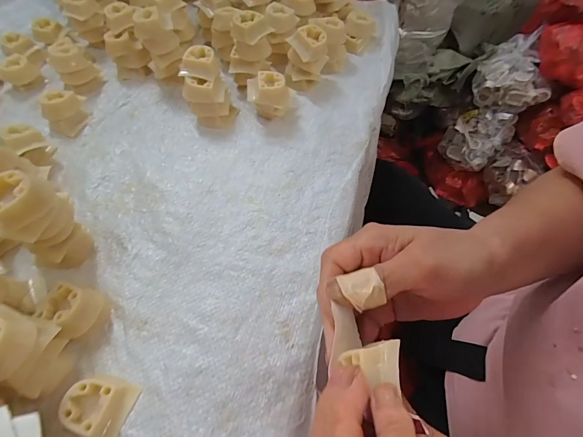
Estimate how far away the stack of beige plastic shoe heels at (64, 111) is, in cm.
37.9
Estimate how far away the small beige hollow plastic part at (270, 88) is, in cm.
37.0
